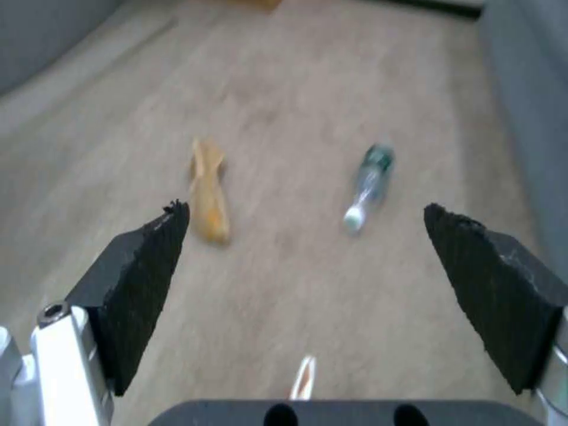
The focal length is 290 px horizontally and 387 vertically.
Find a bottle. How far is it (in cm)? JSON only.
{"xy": [368, 186], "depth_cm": 54.3}
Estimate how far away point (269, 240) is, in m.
0.52
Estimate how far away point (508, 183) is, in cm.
64.7
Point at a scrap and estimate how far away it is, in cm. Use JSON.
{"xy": [209, 202], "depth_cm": 51.1}
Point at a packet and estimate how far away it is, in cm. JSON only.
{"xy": [303, 379], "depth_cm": 30.3}
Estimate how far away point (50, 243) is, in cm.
48.8
